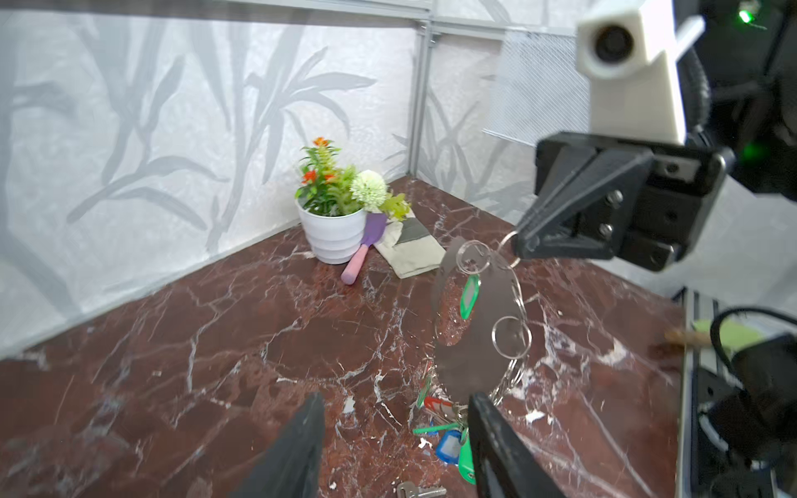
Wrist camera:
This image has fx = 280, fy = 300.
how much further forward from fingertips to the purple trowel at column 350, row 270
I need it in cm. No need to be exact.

37 centimetres forward.

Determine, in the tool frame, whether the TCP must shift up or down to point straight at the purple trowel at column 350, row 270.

Down.

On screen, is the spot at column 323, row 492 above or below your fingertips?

Below.

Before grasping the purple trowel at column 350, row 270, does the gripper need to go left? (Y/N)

Y

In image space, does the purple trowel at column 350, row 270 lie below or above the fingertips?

Above.

